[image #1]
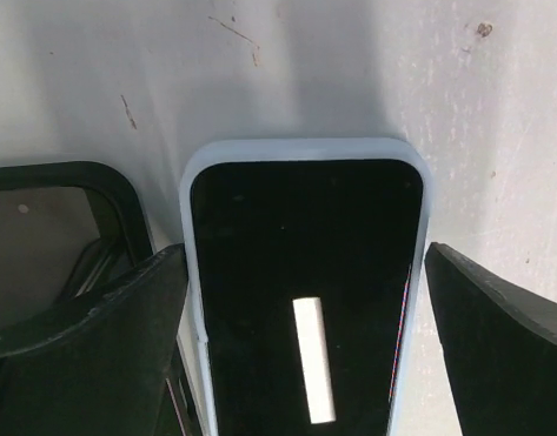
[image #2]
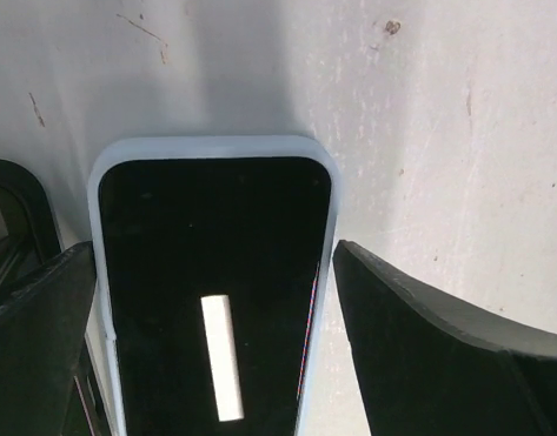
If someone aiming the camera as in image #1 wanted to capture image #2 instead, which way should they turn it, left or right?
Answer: Right.
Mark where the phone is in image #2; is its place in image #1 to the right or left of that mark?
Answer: Right.
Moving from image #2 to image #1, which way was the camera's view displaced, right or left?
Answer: Left.
